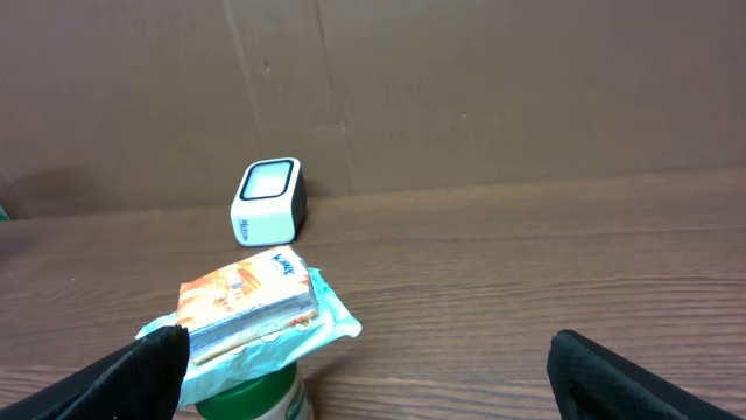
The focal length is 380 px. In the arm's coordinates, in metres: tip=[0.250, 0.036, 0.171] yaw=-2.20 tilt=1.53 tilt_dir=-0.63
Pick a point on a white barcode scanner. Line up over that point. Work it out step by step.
White barcode scanner: at (268, 209)
Spot straight below the gripper: below the image
Offset right in the image ≈ -0.160 m
Offset up in the image ≈ 0.385 m
Image right, in the arm's axes = (cos(yaw), sin(yaw)) = (cos(-2.20), sin(-2.20)) = (-0.589, -0.808)
Image up, in the arm's axes = (-sin(yaw), cos(yaw)) = (0.808, -0.589)
Move = offset right * image right + offset up * image up = -0.160 * (-0.589, -0.808) + 0.385 * (0.808, -0.589) = (0.405, -0.097) m
Target = tip + move = (0.250, 0.036) + (0.405, -0.097) = (0.655, -0.061) m
Distance to move = sqrt(0.405^2 + (-0.097)^2) = 0.416 m
Lined up before the move (within 0.02 m)? 0.416 >= 0.02, so no
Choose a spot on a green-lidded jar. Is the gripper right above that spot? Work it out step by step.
Green-lidded jar: at (268, 398)
Spot straight below the gripper: below the image
Offset right in the image ≈ -0.078 m
Offset up in the image ≈ 0.078 m
Image right, in the arm's axes = (cos(yaw), sin(yaw)) = (cos(-2.20), sin(-2.20)) = (-0.589, -0.808)
Image up, in the arm's axes = (-sin(yaw), cos(yaw)) = (0.808, -0.589)
Move = offset right * image right + offset up * image up = -0.078 * (-0.589, -0.808) + 0.078 * (0.808, -0.589) = (0.109, 0.017) m
Target = tip + move = (0.250, 0.036) + (0.109, 0.017) = (0.359, 0.053) m
Distance to move = sqrt(0.109^2 + 0.017^2) = 0.110 m
Lined up (within 0.02 m)? 0.110 >= 0.02, so no
